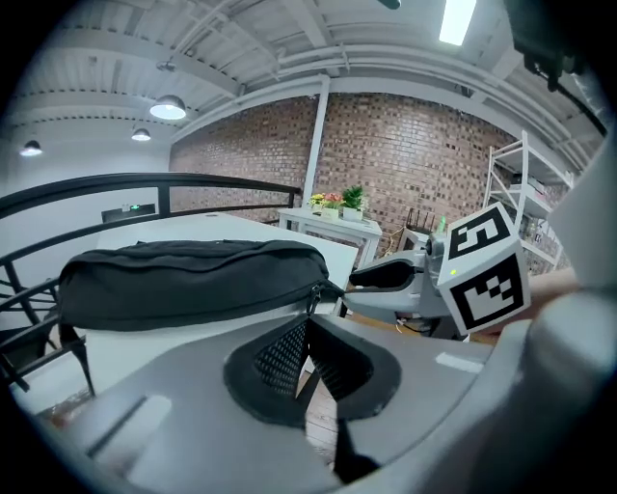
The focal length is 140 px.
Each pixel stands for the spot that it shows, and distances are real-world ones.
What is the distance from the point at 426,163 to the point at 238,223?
192.8cm

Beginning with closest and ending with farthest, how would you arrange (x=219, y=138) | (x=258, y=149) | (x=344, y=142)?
(x=344, y=142) < (x=258, y=149) < (x=219, y=138)

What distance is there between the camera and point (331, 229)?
106.6 centimetres

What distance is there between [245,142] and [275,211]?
1.40 metres

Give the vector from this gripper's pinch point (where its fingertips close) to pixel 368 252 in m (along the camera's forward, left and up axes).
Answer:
(0.885, -0.405, -0.003)

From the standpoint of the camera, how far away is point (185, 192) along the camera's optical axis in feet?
10.76

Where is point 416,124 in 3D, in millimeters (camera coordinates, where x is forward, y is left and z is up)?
(1163, -1219, 1374)

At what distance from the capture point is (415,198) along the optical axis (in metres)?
1.41

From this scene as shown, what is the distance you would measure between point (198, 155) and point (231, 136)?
1.38 metres

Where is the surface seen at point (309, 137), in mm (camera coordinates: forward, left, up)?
(1704, 11, 1440)

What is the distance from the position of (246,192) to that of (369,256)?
2.28 m

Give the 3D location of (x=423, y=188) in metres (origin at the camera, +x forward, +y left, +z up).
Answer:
(1.346, -1.276, 0.631)

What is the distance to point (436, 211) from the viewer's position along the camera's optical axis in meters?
1.35

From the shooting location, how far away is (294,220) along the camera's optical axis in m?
1.14

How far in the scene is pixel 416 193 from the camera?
139.2cm

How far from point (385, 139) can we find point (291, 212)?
1410mm

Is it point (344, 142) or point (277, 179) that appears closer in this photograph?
point (344, 142)

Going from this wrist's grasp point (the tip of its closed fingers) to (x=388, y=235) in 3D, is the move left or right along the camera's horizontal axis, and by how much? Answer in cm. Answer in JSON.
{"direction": "right", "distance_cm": 92.9}

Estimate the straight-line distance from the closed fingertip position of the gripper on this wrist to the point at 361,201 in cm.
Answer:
110.6

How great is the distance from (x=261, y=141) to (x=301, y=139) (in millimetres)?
721

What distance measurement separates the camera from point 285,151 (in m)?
1.89

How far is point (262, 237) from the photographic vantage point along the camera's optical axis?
456 millimetres

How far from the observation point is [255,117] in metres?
1.90

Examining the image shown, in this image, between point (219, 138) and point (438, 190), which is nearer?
point (438, 190)

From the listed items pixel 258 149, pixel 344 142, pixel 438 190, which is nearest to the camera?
pixel 438 190

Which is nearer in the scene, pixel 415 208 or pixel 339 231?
pixel 339 231
